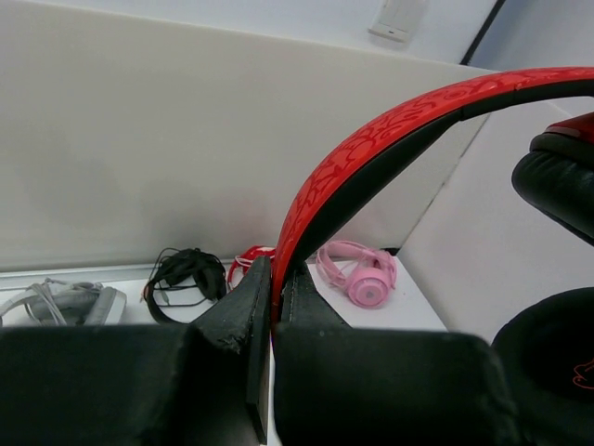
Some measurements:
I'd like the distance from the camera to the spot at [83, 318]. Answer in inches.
24.1 inches.

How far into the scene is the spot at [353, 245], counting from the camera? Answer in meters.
0.990 meters.

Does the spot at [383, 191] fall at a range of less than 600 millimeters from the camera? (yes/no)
No.

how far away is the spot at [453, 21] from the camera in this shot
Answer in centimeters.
74.1 centimeters.

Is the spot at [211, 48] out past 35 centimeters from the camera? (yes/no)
Yes.

